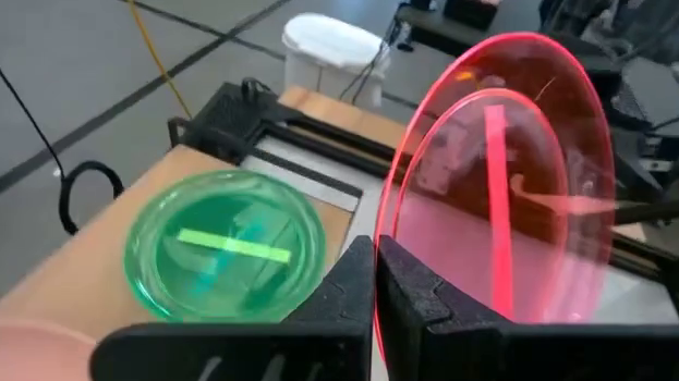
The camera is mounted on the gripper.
camera to the point at column 72, row 360 distance pls
A. 0.345 metres B. 0.037 metres C. 0.077 metres D. 0.163 metres

D

How far does the camera sit from the point at column 544, row 343?
A. 0.015 metres B. 0.053 metres C. 0.035 metres D. 0.023 metres

C

Of the point at column 497, row 101 and the point at column 641, row 250, which has the smaller depth?
A. the point at column 641, row 250 B. the point at column 497, row 101

B

Quick one: depth of the point at column 441, row 97?
A. 0.382 metres B. 0.072 metres C. 0.126 metres D. 0.219 metres

C

Where along the depth axis is the point at column 231, row 12, counting from the camera?
A. 4.891 metres B. 2.464 metres C. 1.241 metres D. 9.710 metres

B

Quick sanity check: the point at column 105, row 147 more than 2 metres out from the camera?
A. No B. Yes

A

